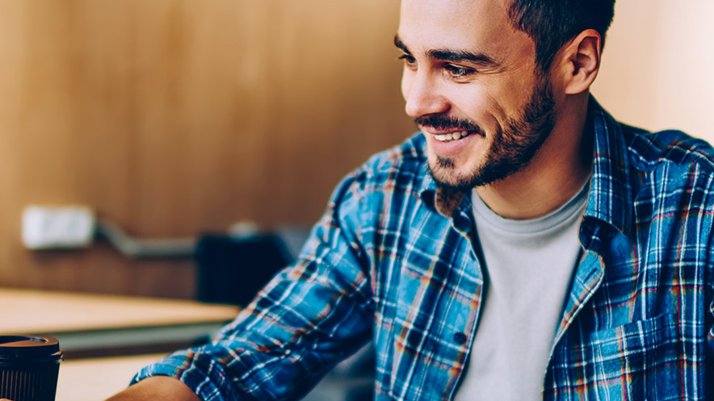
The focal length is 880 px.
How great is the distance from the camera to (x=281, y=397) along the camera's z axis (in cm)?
115

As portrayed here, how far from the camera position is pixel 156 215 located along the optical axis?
10.5 ft

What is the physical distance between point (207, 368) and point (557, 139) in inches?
22.4

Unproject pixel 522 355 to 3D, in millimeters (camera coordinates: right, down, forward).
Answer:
(226, 211, 1198)

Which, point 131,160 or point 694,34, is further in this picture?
point 694,34

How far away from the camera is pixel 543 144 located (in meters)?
1.21

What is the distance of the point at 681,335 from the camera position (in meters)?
1.11

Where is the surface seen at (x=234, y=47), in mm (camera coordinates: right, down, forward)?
(-462, -578, 3335)

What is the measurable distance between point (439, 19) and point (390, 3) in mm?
2679

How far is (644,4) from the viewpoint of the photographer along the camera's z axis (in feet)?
15.2

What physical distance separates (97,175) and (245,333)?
2.00 meters

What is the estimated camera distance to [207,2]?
3259 mm

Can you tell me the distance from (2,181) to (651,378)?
2289 mm

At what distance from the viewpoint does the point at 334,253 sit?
1320 millimetres

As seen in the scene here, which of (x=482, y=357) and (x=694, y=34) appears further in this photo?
(x=694, y=34)

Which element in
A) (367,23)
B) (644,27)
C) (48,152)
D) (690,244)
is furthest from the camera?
(644,27)

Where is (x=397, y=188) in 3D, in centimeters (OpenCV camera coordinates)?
(6, -2, 134)

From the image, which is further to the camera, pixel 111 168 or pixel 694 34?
pixel 694 34

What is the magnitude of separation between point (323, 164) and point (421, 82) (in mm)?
2480

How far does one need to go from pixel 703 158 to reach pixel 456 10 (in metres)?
0.39

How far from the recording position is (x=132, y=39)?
3078 millimetres

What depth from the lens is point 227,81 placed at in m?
3.32

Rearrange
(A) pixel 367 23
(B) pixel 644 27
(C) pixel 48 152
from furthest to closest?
(B) pixel 644 27 > (A) pixel 367 23 > (C) pixel 48 152
